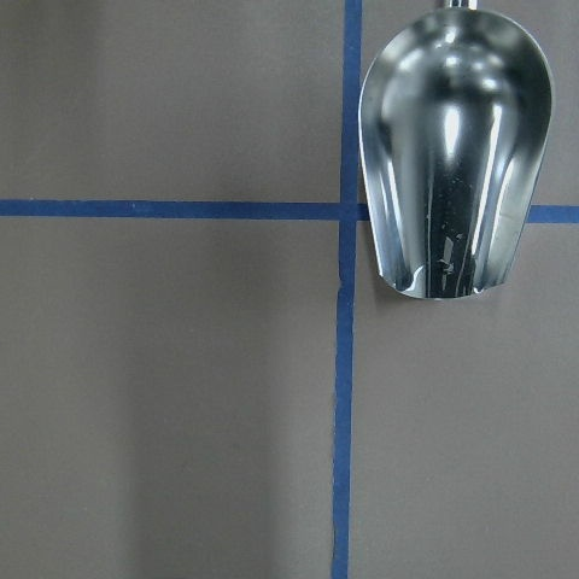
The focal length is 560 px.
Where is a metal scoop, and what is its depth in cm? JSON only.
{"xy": [455, 157], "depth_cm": 28.8}
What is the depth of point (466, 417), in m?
0.319
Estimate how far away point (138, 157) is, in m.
0.327
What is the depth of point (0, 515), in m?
0.332
